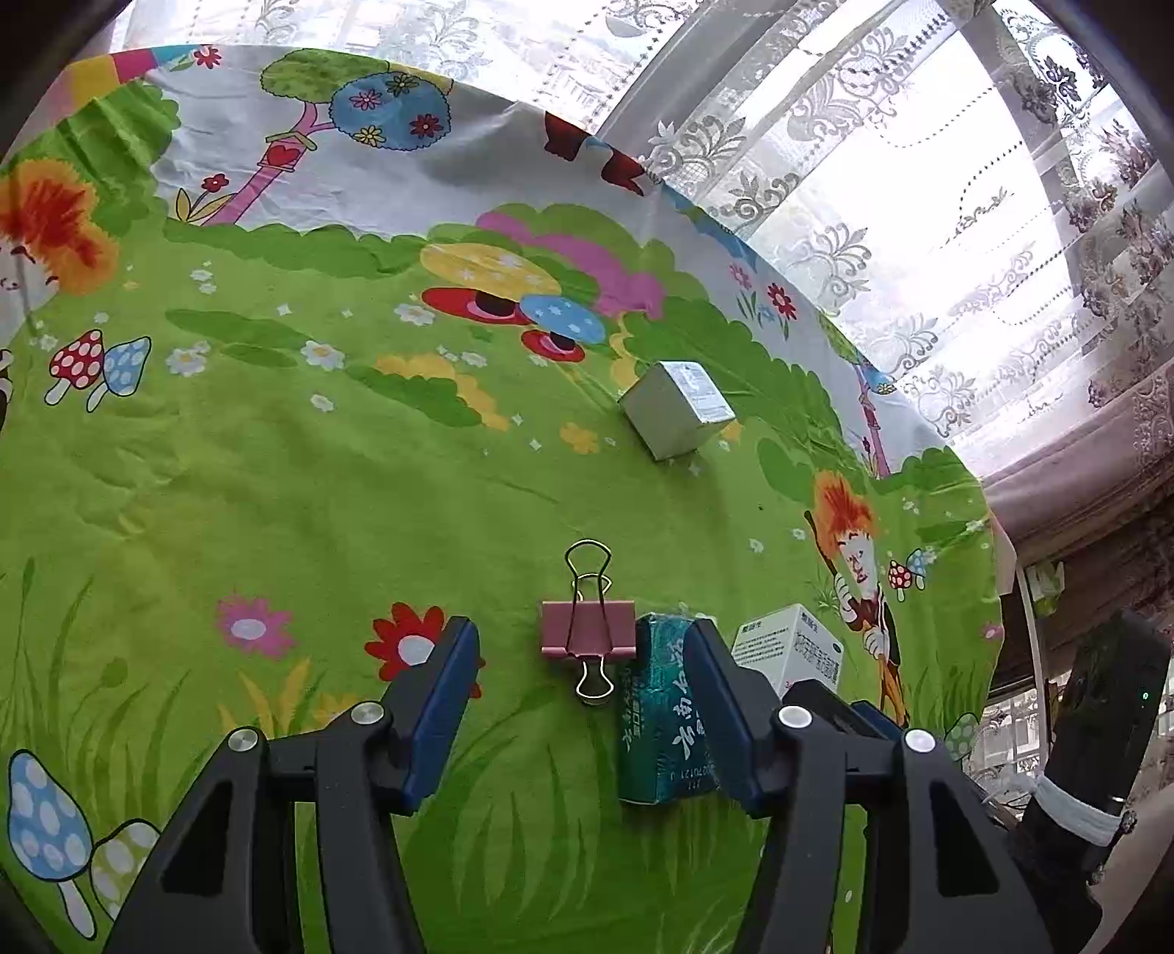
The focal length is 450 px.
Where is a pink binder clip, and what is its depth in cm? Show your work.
Location: (593, 630)
Edges: (541, 622), (635, 622)
Apparent span = 635 - 541 = 94 px
Real span ≈ 3.2 cm
Depth = focal length · real span / apparent span = 450 · 3.2 / 94 = 15.3 cm
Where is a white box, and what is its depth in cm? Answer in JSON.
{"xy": [674, 405], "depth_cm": 21.5}
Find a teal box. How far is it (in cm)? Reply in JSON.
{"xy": [662, 733], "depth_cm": 13.8}
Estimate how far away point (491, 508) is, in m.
0.173
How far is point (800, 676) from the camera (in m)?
0.163
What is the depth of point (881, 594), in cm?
32.4
